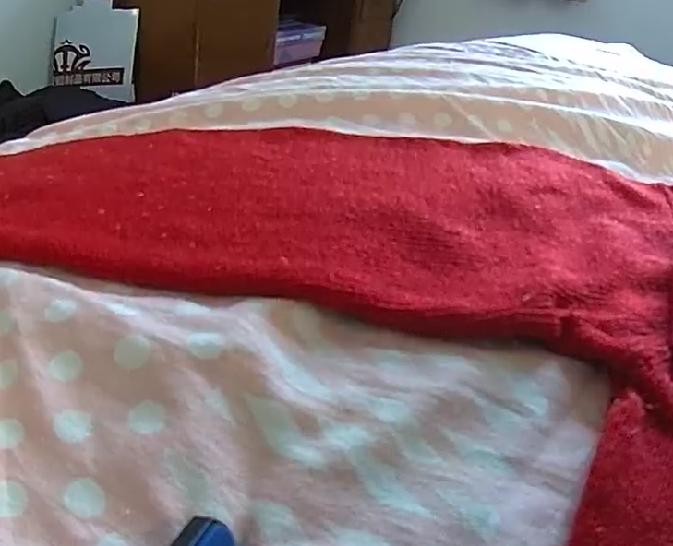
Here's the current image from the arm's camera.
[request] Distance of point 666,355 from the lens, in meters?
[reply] 0.150 m.
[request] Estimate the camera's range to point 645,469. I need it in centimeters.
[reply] 11.5 cm.
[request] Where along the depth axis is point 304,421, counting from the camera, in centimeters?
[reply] 12.5 cm.
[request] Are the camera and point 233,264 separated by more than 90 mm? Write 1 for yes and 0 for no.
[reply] 1
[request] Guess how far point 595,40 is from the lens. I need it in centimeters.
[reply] 186.8 cm.
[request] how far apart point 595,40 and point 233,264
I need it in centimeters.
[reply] 215.8 cm.
